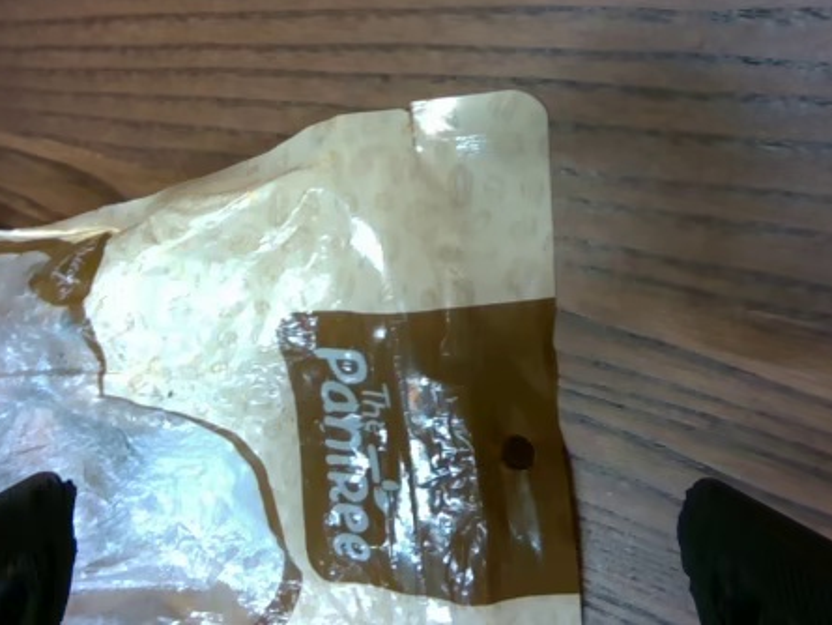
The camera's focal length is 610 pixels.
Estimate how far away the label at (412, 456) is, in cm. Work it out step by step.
True size ≈ 6.1 cm
Edge pixels: (304, 467), (561, 443)
Size in pixels = √((561 − 304)² + (467 − 443)²) = 258 px
Depth = focal length × true size / size in pixels = 610 × 6.1 / 258 = 14.4 cm
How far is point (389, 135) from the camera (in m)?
0.131
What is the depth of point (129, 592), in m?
0.168
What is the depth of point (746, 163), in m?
0.113
